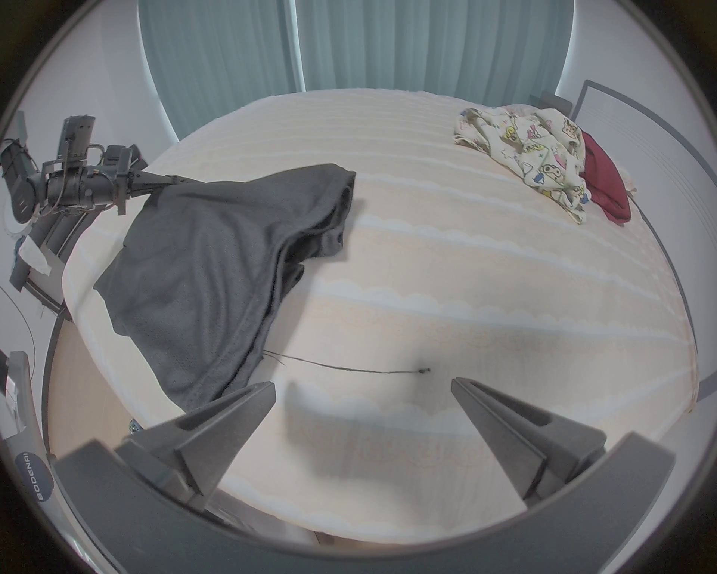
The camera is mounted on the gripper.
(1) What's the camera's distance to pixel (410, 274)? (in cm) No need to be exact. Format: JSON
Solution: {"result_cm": 15}
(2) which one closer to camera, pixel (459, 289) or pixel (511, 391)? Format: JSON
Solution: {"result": "pixel (511, 391)"}
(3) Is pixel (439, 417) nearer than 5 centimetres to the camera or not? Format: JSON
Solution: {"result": false}
